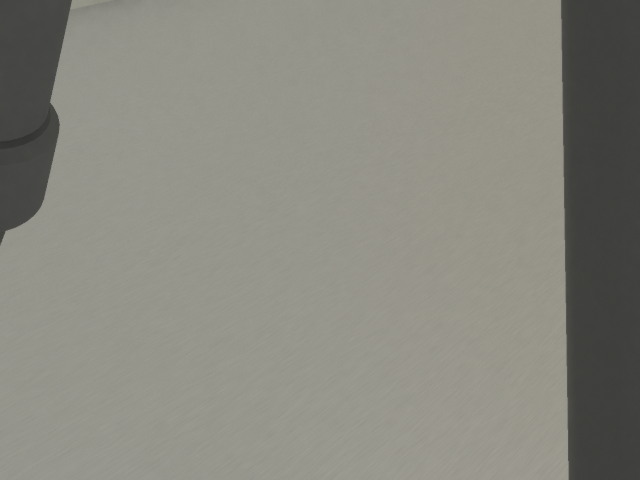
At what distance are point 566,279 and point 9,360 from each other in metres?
0.768

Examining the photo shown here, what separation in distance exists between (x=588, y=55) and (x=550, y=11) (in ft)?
7.122

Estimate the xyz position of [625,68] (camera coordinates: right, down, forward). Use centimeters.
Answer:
(5.1, -2.9, 17.1)

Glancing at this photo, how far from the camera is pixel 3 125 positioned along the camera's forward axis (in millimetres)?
422

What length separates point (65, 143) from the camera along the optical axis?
1.477 m

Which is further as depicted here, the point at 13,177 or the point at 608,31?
the point at 13,177

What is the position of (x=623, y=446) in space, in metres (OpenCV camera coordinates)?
(0.058, 0.040, 0.195)

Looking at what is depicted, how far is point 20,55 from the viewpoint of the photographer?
403mm

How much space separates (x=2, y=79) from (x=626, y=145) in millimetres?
297

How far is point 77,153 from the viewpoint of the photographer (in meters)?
1.433

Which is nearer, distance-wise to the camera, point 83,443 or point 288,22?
point 83,443

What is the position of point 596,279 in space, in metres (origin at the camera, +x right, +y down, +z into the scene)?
(0.052, 0.007, 0.192)

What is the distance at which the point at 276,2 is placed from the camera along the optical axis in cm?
245.1

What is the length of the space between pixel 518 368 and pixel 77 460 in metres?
0.368

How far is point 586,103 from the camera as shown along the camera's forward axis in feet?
0.600

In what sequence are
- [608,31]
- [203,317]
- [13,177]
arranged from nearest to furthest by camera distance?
[608,31], [13,177], [203,317]

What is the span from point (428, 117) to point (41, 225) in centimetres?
62.5

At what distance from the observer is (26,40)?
1.310ft

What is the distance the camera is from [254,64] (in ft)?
6.176

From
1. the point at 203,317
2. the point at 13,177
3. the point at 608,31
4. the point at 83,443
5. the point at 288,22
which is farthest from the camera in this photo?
the point at 288,22

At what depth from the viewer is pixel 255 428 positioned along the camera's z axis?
0.791 meters

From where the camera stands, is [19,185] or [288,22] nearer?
[19,185]

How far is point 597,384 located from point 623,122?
54 millimetres
